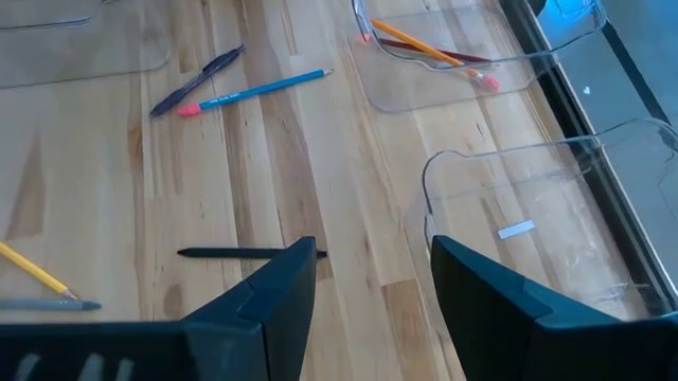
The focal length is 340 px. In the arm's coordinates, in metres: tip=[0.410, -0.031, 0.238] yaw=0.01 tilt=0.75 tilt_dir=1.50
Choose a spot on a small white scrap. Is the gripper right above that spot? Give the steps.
Small white scrap: pixel (523, 227)
Going straight down, the gripper lands at: (338, 304)
Error right in the picture: about 0.206 m
Error up in the picture: about 0.084 m
Picture right, in the arm's axes = (cos(yaw), sin(yaw)) = (cos(0.01), sin(0.01)) = (1.000, 0.010)
Picture up, in the arm's axes = (-sin(yaw), cos(yaw)) = (-0.010, 1.000)
Move = error right * picture right + error up * picture up = 0.206 * (1.000, 0.010) + 0.084 * (-0.010, 1.000) = (0.205, 0.086) m
Goal = tip + move = (0.410, -0.031) + (0.205, 0.086) = (0.615, 0.055) m
Length of the move = sqrt(0.205^2 + 0.086^2) = 0.222 m
Lined up (within 0.02 m)? 0.222 >= 0.02, so no
